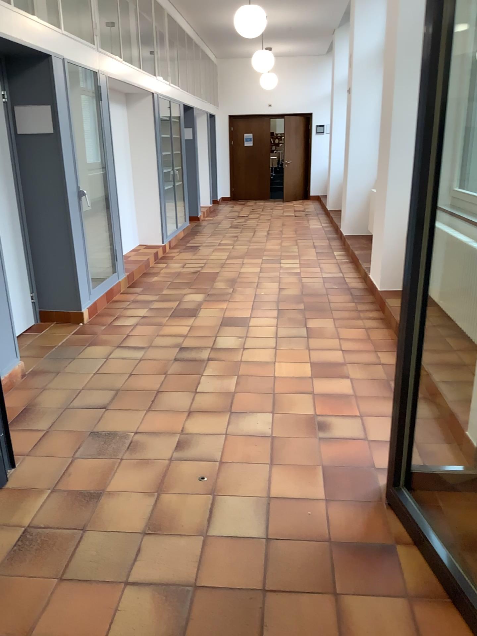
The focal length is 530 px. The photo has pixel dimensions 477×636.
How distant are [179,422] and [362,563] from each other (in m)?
1.34

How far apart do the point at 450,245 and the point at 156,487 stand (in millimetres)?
2971

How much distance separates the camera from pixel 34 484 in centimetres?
244

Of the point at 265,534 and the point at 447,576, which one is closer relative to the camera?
the point at 447,576

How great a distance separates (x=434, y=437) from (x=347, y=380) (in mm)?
788

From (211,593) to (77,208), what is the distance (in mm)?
3481

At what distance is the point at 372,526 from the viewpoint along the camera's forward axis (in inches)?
84.3

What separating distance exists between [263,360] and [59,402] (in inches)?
55.8

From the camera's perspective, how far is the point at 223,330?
4418 mm

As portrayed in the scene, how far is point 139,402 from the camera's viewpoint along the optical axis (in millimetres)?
3213

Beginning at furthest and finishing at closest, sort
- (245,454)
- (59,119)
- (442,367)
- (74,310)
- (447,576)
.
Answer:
(74,310) → (59,119) → (442,367) → (245,454) → (447,576)

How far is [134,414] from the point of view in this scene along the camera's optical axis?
3.07m

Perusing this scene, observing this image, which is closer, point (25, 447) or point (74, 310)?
point (25, 447)

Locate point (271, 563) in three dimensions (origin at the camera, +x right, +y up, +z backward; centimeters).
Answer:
(12, -94, -196)

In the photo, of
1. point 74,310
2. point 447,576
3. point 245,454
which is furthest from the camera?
point 74,310

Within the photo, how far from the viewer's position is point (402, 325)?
2061 mm

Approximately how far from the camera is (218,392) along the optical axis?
131 inches

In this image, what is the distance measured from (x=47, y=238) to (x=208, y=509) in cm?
306

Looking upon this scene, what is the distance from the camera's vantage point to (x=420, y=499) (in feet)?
7.59

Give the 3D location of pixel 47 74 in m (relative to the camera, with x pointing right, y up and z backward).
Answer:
(-1.48, 1.84, -4.10)

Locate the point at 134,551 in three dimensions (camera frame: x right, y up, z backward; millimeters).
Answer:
(-397, -925, -2031)

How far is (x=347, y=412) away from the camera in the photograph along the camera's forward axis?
3057 millimetres

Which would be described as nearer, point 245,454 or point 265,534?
point 265,534
